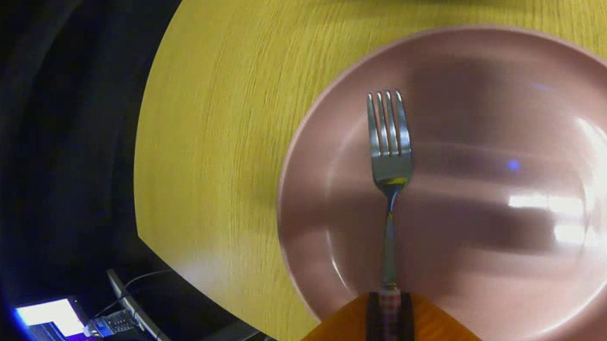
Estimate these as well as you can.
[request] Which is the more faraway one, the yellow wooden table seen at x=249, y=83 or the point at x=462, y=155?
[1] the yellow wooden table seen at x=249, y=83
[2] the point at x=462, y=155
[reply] [1] the yellow wooden table seen at x=249, y=83
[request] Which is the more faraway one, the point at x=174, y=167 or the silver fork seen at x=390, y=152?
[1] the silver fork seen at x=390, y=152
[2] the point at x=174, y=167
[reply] [2] the point at x=174, y=167
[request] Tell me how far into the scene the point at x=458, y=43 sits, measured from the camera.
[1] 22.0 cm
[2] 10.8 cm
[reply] [2] 10.8 cm
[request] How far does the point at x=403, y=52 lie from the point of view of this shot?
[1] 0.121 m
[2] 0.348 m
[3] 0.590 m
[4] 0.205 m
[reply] [1] 0.121 m
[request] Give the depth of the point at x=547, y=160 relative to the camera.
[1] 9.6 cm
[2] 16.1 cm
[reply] [1] 9.6 cm
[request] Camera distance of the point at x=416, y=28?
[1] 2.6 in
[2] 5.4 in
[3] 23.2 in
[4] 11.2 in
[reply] [2] 5.4 in
